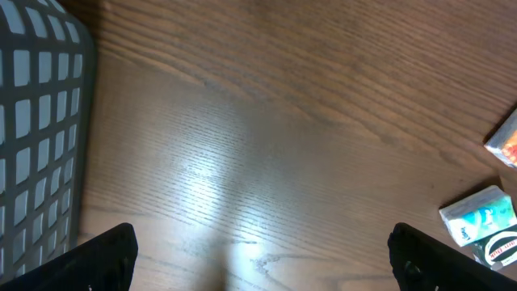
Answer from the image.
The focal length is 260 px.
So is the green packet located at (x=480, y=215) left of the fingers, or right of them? Right.
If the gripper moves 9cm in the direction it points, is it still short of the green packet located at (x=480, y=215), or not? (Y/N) Y.
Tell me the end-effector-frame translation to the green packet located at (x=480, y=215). Right 27.6cm, down 14.9cm and forward 18.4cm.
